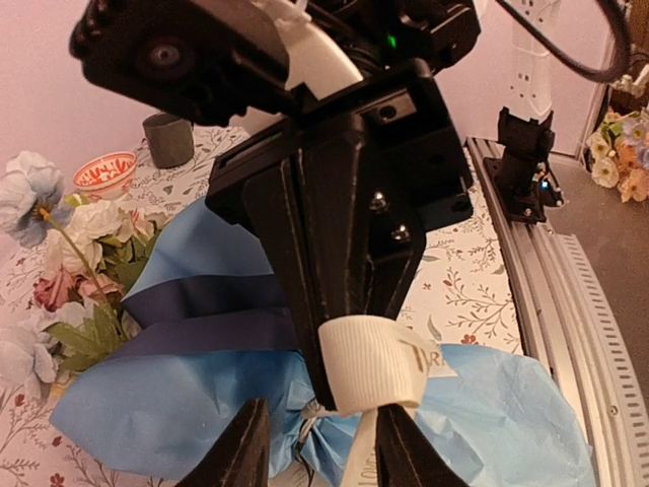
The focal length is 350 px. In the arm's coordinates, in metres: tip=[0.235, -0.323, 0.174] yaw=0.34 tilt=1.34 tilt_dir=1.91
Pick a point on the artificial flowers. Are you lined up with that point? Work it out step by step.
Artificial flowers: at (91, 223)
Spot straight below the gripper: (322, 414)
Error right in the picture ≈ -0.186 m
Error up in the picture ≈ 0.151 m
Picture right, in the arm's axes = (cos(yaw), sin(yaw)) = (cos(0.34), sin(0.34)) = (0.943, 0.333)
Picture up, in the arm's axes = (-sin(yaw), cos(yaw)) = (-0.333, 0.943)
Move = error right * picture right + error up * picture up = -0.186 * (0.943, 0.333) + 0.151 * (-0.333, 0.943) = (-0.226, 0.080) m
New position = tip + move = (0.235, -0.323) + (-0.226, 0.080) = (0.009, -0.243) m
Distance to move = sqrt((-0.226)^2 + 0.080^2) = 0.240 m
Lined up (within 0.02 m)? 0.240 >= 0.02, so no
